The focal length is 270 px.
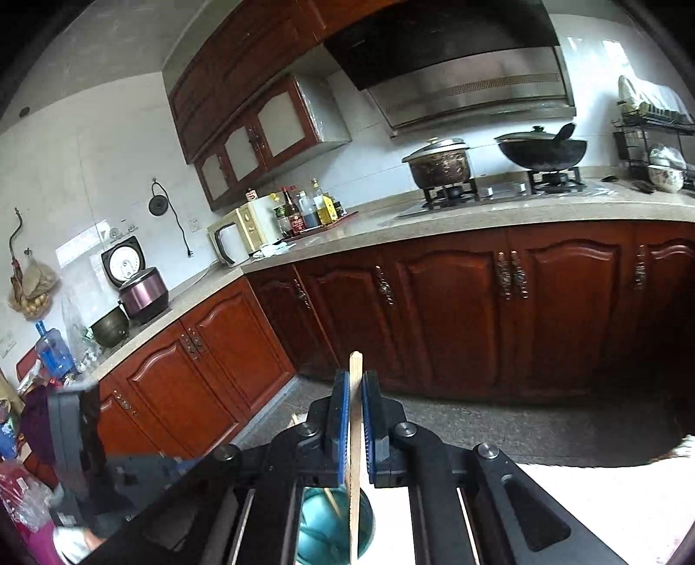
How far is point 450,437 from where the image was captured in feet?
2.992

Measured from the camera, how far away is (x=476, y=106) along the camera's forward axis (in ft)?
2.551

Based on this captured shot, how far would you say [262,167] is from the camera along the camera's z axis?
1.226 metres

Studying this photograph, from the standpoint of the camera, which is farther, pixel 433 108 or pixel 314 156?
pixel 314 156

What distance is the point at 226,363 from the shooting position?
118.2cm

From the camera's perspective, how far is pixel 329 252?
919 mm

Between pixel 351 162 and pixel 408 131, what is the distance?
14.89 inches

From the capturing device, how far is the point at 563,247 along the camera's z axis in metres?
0.520

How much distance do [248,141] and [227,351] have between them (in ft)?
3.672

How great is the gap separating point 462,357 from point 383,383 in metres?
0.431

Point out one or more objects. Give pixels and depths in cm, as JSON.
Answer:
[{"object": "pale wooden chopstick", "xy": [355, 434], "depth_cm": 11.2}, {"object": "teal cup", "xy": [321, 530], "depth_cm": 24.9}]

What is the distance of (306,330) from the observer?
126.4cm

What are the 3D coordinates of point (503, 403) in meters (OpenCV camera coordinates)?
(0.626, 0.400, 0.927)

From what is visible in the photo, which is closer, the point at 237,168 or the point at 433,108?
the point at 433,108

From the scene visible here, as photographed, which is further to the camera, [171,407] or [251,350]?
[251,350]

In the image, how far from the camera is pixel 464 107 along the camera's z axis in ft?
2.637

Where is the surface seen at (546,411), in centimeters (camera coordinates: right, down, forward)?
(76.7, 41.5, 78.7)

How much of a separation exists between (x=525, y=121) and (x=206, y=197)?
1963 millimetres
